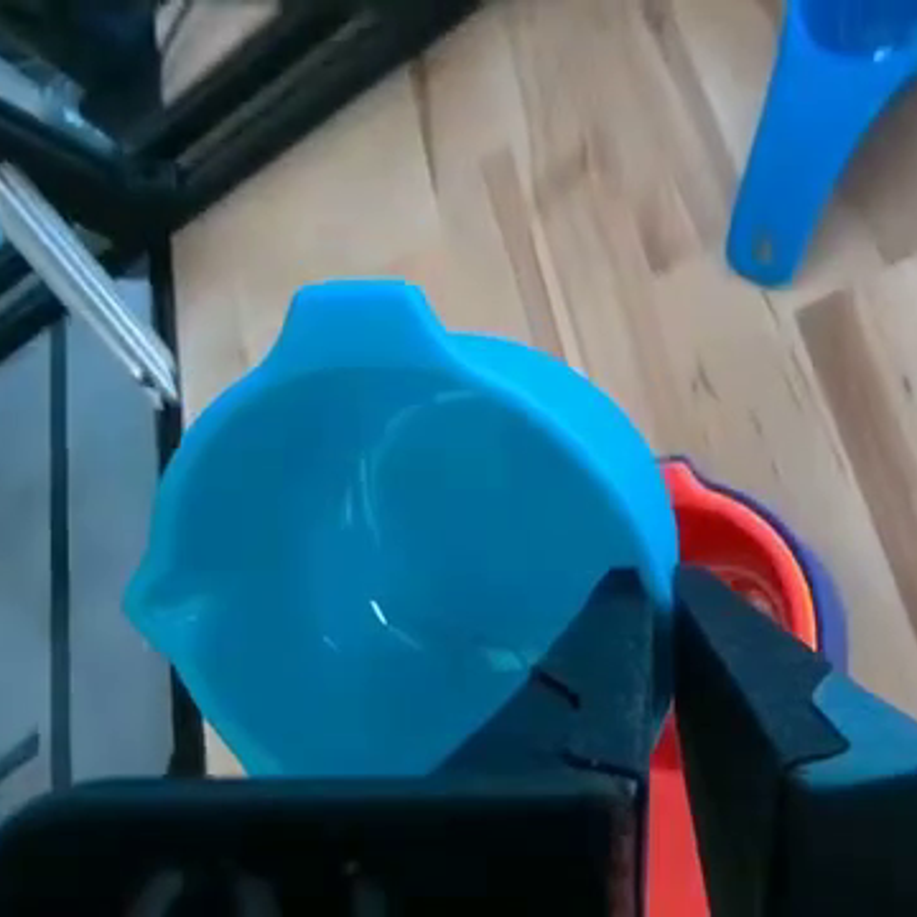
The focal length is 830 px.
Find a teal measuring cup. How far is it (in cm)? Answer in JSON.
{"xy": [390, 561], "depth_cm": 13.6}
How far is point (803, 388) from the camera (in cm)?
28.0
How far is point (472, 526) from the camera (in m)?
0.131
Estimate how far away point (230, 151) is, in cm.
45.6
